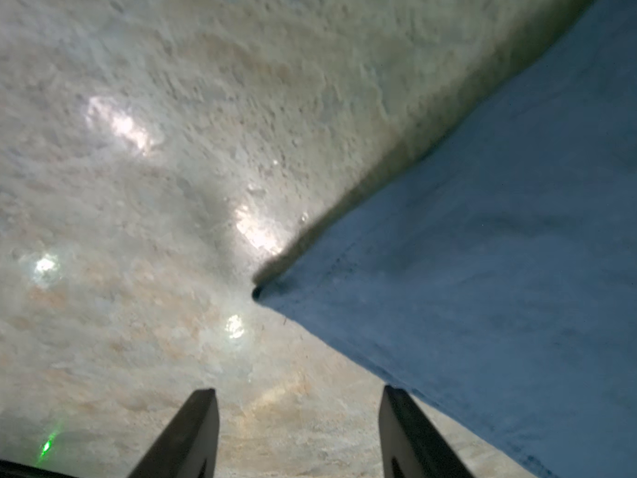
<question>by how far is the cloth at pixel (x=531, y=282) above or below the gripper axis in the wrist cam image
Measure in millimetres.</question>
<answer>up: 14 mm</answer>
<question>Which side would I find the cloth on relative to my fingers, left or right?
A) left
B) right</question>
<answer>B) right</answer>
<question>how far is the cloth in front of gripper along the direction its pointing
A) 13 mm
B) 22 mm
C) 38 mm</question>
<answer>C) 38 mm</answer>
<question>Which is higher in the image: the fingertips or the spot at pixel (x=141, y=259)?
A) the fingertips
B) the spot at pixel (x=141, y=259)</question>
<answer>B) the spot at pixel (x=141, y=259)</answer>
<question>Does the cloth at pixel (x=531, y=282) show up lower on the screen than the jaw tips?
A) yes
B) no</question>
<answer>B) no</answer>
